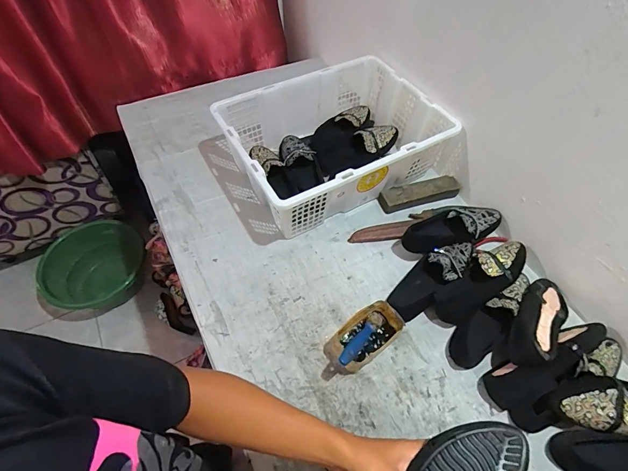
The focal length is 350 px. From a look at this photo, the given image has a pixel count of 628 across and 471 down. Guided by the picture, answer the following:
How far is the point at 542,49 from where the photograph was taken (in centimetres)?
57.0

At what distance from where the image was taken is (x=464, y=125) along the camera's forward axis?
0.801 m

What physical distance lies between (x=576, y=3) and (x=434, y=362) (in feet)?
2.036

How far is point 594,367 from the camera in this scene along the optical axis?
0.605 metres

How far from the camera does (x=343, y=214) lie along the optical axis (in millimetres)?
849

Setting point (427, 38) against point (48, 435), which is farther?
point (427, 38)

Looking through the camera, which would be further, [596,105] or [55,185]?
[55,185]

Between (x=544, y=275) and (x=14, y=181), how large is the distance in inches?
64.62

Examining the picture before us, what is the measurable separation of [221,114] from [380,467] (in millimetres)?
763

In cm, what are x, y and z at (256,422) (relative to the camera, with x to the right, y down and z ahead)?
(-6.7, 21.7, 40.4)

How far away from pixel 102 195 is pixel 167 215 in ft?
2.766

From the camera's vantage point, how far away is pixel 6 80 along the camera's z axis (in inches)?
39.63

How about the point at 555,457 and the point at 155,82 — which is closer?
the point at 555,457

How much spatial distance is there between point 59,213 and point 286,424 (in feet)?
4.807

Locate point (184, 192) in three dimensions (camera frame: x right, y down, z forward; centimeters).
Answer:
(-32.4, -10.9, 87.1)

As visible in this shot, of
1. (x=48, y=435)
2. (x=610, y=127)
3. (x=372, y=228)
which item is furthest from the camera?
(x=372, y=228)

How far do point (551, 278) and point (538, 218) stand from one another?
0.128 meters

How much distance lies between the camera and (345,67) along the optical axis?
931 millimetres

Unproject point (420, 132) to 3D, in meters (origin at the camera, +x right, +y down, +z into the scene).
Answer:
(0.270, -0.262, 0.884)

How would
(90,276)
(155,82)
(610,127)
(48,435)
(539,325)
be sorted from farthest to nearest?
1. (90,276)
2. (155,82)
3. (539,325)
4. (610,127)
5. (48,435)

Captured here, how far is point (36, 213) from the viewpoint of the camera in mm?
1378

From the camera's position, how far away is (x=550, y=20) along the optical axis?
549mm

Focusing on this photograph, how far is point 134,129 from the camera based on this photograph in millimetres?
1046
